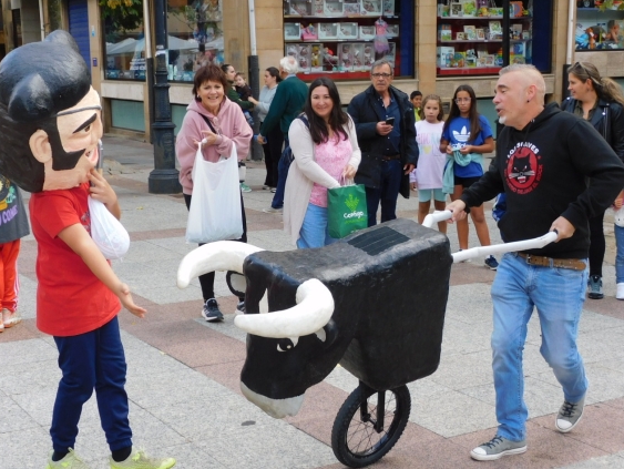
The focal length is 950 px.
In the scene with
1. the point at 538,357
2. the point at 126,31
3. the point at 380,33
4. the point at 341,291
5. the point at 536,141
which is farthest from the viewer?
the point at 126,31

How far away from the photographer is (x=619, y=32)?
69.2 ft

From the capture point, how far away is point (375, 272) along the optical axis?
3.95m

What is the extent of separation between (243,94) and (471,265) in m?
7.05

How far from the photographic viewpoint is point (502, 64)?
19.2 metres

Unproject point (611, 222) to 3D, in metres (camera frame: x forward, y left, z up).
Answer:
(11.66, -3.62, 0.15)

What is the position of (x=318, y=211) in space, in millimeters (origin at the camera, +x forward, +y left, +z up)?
(6998, -48, 170)

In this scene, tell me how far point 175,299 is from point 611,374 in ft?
11.6

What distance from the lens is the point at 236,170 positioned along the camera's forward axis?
22.8 feet

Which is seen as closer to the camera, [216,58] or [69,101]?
[69,101]

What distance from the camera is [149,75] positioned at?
69.2 ft

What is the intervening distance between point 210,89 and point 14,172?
3137mm

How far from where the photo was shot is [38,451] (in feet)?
15.4

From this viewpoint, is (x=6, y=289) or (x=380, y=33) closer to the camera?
(x=6, y=289)

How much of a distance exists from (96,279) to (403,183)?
5.41 m

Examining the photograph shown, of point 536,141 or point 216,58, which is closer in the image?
point 536,141

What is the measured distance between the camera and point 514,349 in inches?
182

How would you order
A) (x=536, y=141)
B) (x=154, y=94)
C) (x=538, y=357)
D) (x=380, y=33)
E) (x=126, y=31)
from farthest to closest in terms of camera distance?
(x=126, y=31) > (x=380, y=33) > (x=154, y=94) > (x=538, y=357) > (x=536, y=141)

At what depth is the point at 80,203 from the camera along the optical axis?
13.8 ft

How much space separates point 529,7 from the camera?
2020 cm

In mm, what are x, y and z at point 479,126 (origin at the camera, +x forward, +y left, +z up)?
(9120, -1589, 1021)

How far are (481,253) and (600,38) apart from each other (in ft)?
59.1

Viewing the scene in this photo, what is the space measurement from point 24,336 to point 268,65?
1132 centimetres
